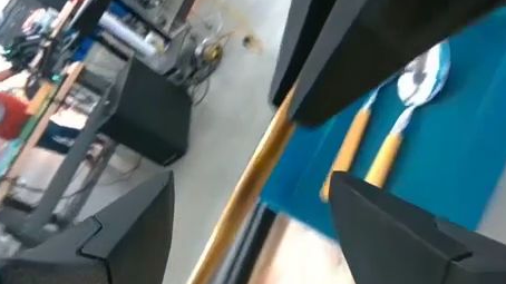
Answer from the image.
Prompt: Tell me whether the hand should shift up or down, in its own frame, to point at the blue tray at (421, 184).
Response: Down.

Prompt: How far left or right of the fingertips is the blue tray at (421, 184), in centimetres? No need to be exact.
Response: Right by 15 centimetres.

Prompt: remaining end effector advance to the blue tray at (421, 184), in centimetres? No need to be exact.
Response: About 16 centimetres.

